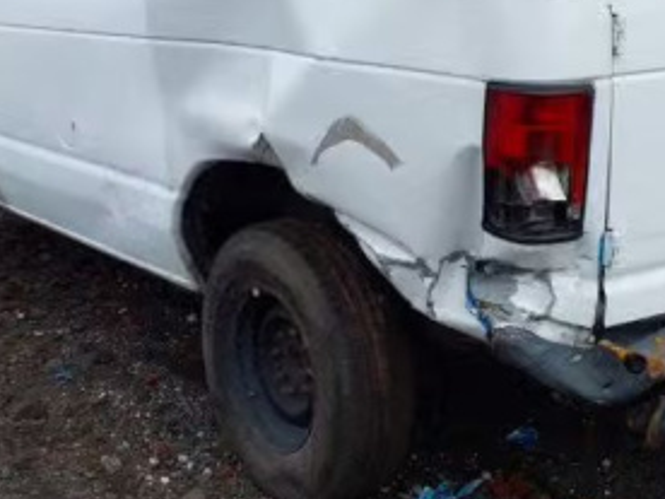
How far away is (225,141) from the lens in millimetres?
3607

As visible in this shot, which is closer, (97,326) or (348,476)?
(348,476)

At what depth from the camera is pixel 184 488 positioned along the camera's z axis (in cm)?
392

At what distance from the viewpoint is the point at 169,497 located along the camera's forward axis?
386 cm

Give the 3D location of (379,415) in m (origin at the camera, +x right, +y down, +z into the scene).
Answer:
(0.13, 0.45, 3.33)

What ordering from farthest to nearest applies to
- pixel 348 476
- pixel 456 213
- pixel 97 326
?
pixel 97 326
pixel 348 476
pixel 456 213

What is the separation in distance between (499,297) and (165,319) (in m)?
2.70

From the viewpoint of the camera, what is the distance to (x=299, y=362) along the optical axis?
12.0 feet

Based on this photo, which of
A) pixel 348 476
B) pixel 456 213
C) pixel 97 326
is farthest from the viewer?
pixel 97 326

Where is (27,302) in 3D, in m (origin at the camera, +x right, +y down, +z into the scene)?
(-1.38, 0.24, 5.65)

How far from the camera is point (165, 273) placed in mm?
4165

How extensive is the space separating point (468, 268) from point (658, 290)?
472 mm

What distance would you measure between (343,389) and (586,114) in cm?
106

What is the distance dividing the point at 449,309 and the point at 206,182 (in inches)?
45.6

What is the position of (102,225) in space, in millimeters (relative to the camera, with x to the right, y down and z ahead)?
(-823, -90, 4415)

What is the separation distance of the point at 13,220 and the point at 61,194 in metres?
2.46

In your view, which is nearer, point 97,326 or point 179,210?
point 179,210

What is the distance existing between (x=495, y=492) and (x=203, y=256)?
1.20 meters

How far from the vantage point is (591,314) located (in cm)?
287

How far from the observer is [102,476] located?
4.01m

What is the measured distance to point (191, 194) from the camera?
3.89m

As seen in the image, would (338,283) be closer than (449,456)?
Yes

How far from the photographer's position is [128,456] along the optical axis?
4140mm
